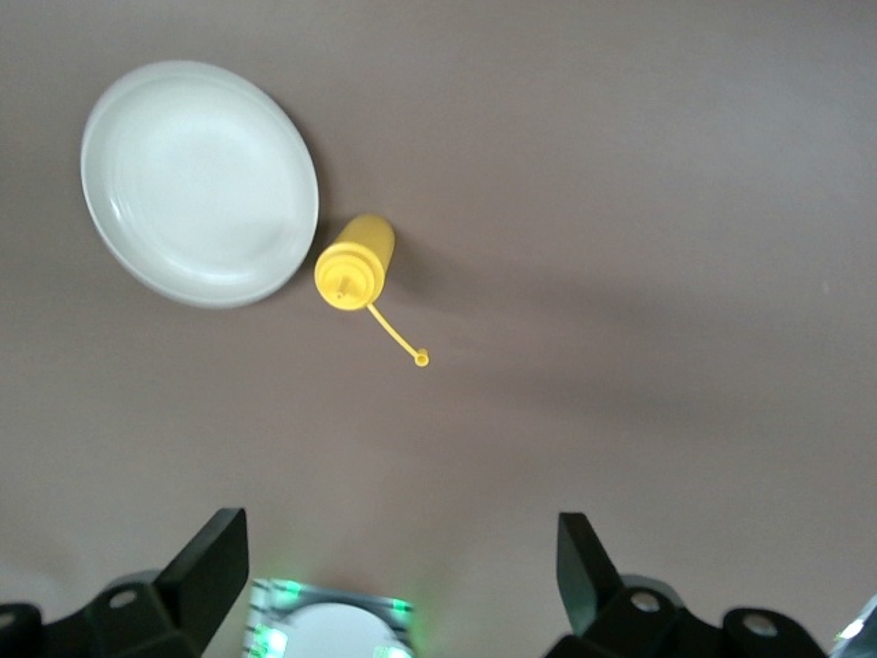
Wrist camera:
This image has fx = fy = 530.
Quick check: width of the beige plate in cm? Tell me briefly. Roughly 19.5 cm.
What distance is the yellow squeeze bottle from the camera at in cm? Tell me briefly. Somewhere near 33.3 cm.
